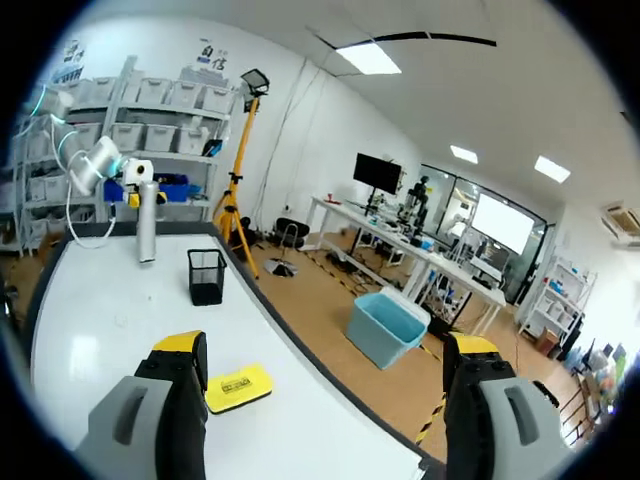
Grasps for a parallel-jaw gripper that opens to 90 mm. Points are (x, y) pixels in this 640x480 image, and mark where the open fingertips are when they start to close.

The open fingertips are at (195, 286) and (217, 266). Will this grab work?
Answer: No

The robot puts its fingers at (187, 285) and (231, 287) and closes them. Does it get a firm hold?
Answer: No

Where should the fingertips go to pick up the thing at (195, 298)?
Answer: [[186, 275], [226, 273]]

